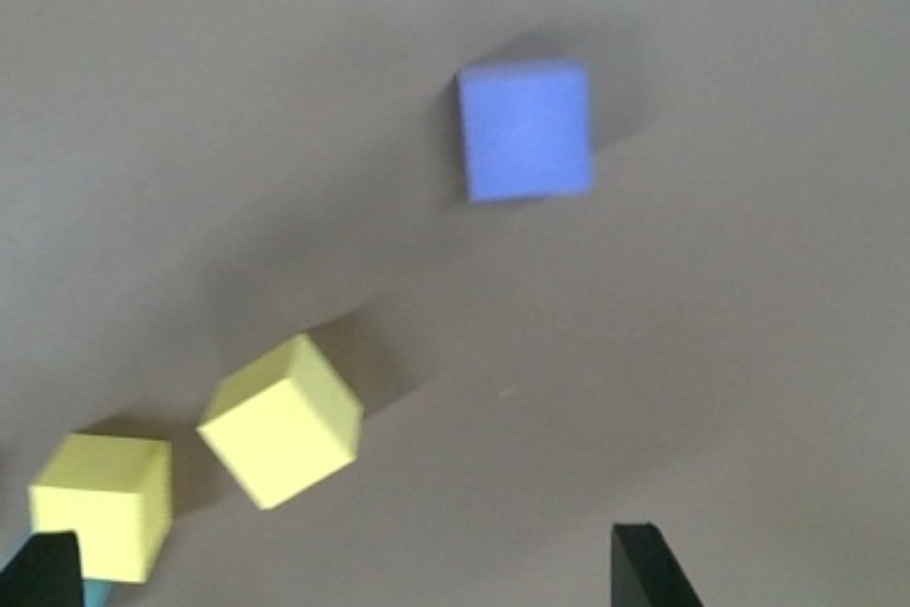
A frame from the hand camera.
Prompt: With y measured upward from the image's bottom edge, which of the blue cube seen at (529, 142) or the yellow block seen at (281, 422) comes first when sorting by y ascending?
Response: The yellow block

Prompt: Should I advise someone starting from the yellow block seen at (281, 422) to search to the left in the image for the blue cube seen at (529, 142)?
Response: No

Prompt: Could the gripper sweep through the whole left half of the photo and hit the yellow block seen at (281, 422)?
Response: Yes

